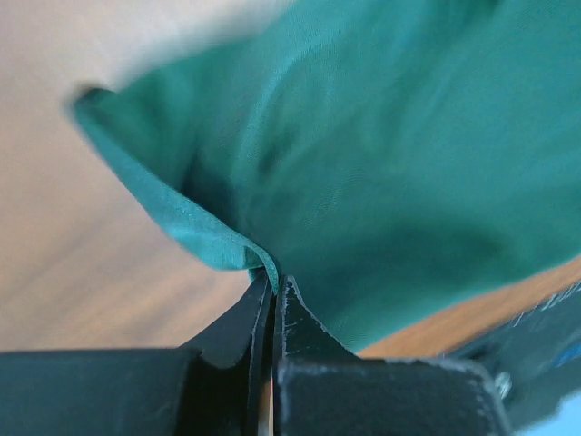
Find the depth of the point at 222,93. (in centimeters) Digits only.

20.3

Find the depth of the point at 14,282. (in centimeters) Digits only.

24.7

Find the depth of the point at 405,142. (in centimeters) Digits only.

22.2

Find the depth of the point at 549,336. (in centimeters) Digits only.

28.9

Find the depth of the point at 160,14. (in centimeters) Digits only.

18.5

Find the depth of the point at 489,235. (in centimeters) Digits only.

24.8

